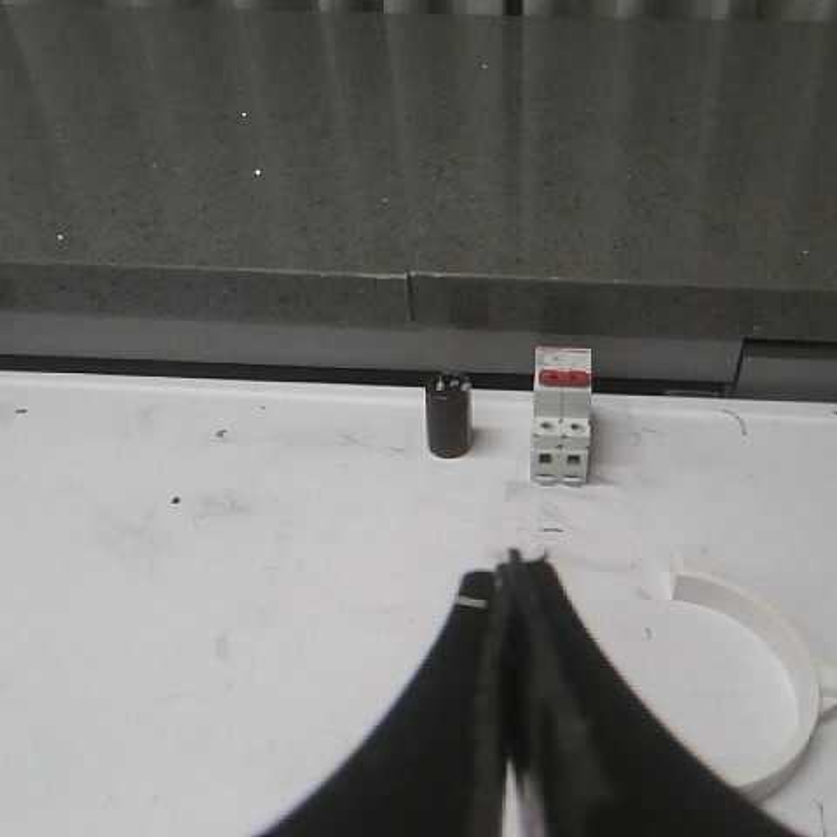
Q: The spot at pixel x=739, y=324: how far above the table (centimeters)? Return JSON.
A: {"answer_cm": 6.8}
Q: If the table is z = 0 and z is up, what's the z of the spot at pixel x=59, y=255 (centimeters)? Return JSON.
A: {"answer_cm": 9.5}
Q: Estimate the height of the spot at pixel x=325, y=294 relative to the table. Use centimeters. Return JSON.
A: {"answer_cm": 8.0}
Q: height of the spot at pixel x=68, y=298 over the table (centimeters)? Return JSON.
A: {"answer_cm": 6.7}
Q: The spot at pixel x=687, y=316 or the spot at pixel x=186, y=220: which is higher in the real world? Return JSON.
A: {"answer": "spot at pixel x=186, y=220"}
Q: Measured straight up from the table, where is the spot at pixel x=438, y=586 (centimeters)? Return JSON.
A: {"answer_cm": 0.0}
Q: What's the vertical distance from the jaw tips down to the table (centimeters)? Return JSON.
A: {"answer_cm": 28.3}
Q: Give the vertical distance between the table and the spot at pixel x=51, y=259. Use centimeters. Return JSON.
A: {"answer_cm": 9.5}
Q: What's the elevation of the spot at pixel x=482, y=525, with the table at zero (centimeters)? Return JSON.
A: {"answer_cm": 0.0}
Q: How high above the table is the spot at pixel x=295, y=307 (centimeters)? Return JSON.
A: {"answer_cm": 6.8}
